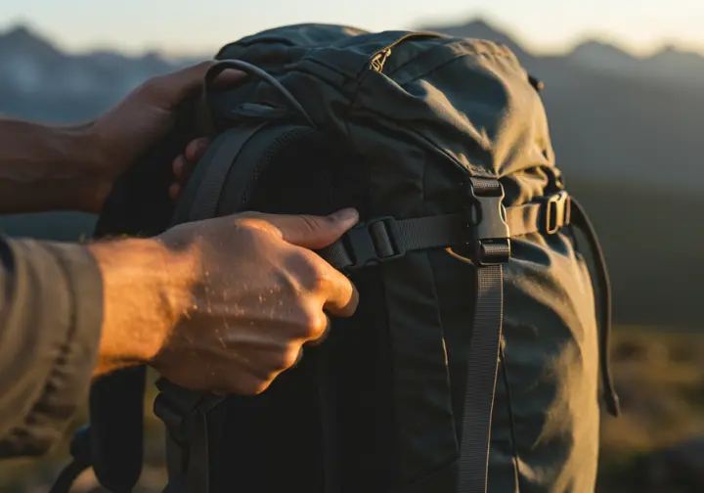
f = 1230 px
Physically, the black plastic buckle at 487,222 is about 60 millimeters in length.
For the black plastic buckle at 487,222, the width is 27 millimeters.
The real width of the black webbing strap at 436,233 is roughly 21 millimeters.
